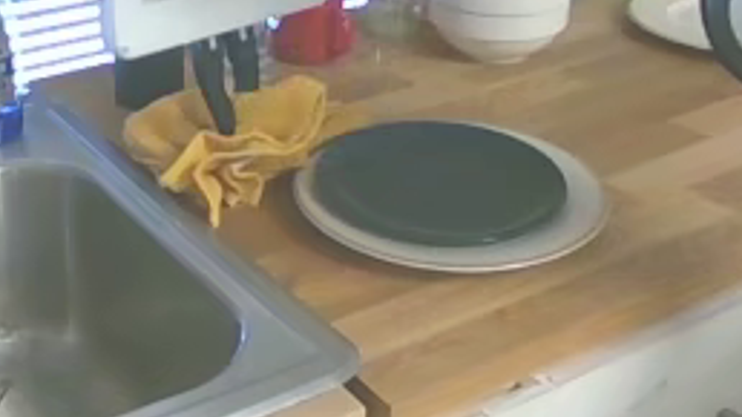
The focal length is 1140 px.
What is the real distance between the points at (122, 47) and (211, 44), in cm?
8.1
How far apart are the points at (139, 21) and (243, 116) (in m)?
0.130
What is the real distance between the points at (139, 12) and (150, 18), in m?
0.011
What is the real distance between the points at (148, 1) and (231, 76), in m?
0.108
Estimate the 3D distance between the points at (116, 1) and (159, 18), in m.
0.039
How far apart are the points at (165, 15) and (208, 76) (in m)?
0.070
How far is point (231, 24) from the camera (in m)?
0.930
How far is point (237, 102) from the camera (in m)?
0.962
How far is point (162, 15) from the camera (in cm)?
90.0
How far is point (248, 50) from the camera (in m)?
0.949
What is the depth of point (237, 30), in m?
0.940
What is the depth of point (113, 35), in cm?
88.7
